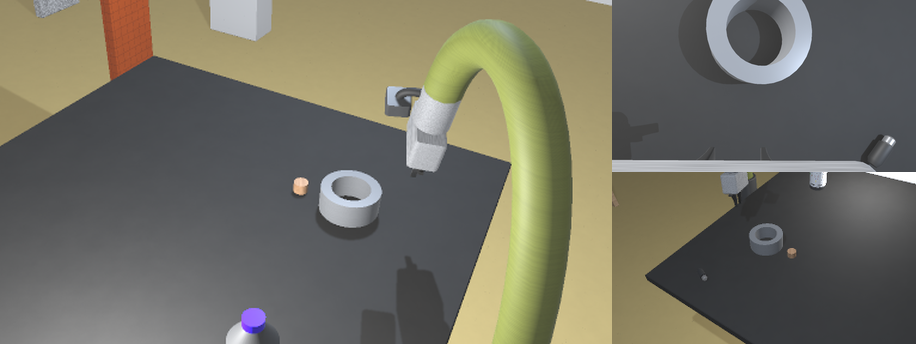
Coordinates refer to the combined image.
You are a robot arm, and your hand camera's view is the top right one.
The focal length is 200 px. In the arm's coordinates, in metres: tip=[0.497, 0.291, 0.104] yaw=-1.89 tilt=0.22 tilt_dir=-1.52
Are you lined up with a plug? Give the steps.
Plug: at (881, 151)
Going straight down, the gripper lands at: (728, 116)
Offset right in the picture: about 0.219 m
Offset up in the picture: about -0.054 m
Picture right, in the arm's axes = (cos(yaw), sin(yaw)) = (cos(-1.89), sin(-1.89)) = (-0.314, -0.949)
Picture up, in the arm's axes = (-sin(yaw), cos(yaw)) = (0.949, -0.314)
Move = offset right * picture right + offset up * picture up = 0.219 * (-0.314, -0.949) + (-0.054) * (0.949, -0.314) = (-0.120, -0.191) m
Goal = tip + move = (0.497, 0.291) + (-0.120, -0.191) = (0.377, 0.100) m
Distance to move = sqrt((-0.120)^2 + (-0.191)^2) = 0.226 m
Lined up (within 0.02 m)? 0.226 >= 0.02, so no
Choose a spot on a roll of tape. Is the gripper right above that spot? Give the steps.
Roll of tape: at (789, 27)
Going straight down, the gripper lands at: (728, 116)
Offset right in the picture: about 0.070 m
Offset up in the picture: about 0.111 m
Picture right, in the arm's axes = (cos(yaw), sin(yaw)) = (cos(-1.89), sin(-1.89)) = (-0.314, -0.949)
Picture up, in the arm's axes = (-sin(yaw), cos(yaw)) = (0.949, -0.314)
Move = offset right * picture right + offset up * picture up = 0.070 * (-0.314, -0.949) + 0.111 * (0.949, -0.314) = (0.083, -0.101) m
Goal = tip + move = (0.497, 0.291) + (0.083, -0.101) = (0.580, 0.190) m
Distance to move = sqrt(0.083^2 + (-0.101)^2) = 0.131 m
Lined up (within 0.02 m)? 0.131 >= 0.02, so no
